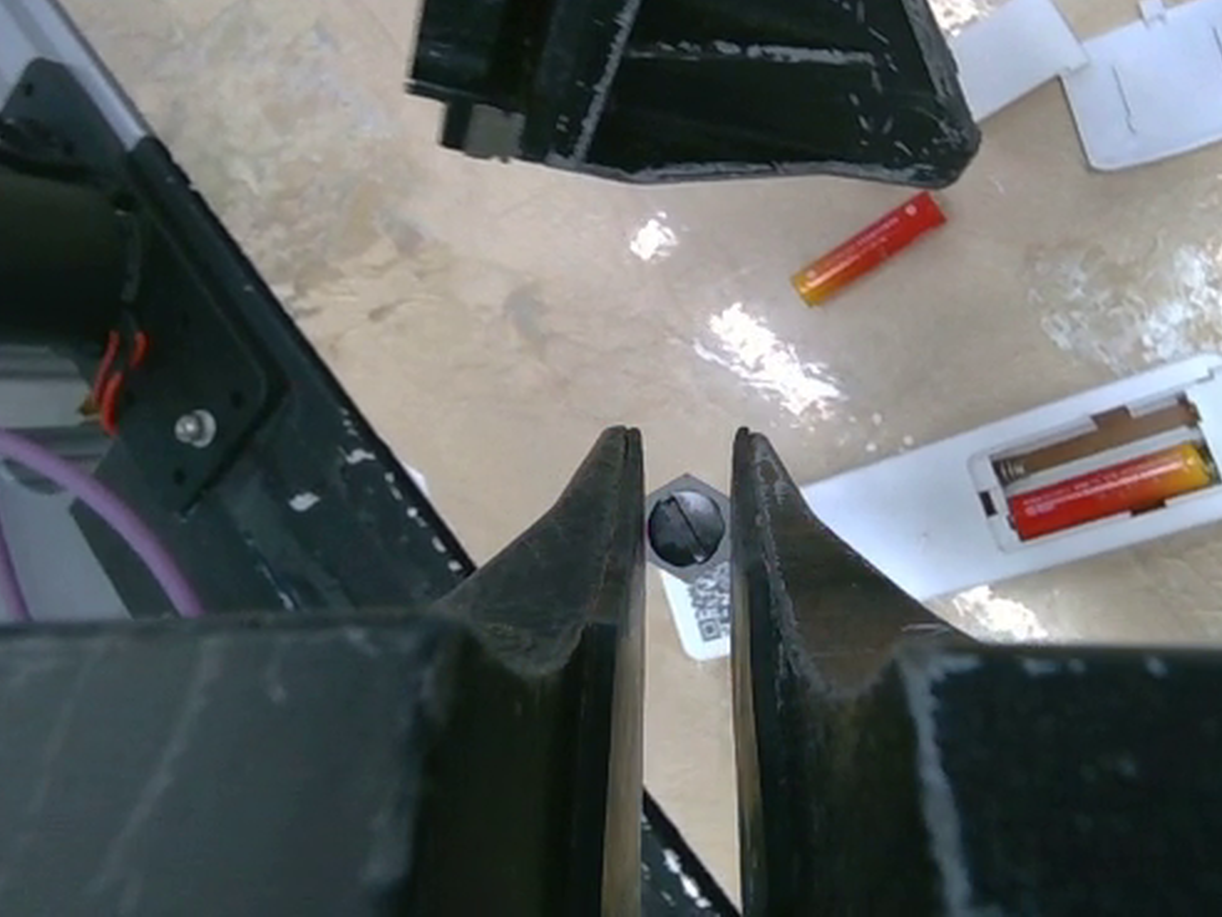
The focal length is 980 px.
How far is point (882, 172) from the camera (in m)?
0.17
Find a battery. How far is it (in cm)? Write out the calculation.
Position in the image: (1141, 483)
Edges: (1011, 520), (1212, 463)
Apparent size = sqrt((1212 - 1011)^2 + (520 - 463)^2) = 209 px
Actual size ≈ 4.5 cm
Distance from the camera = focal length * actual size / apparent size = 980 * 4.5 / 209 = 21.1 cm
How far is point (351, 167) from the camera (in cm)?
34.2
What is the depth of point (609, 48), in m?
0.13
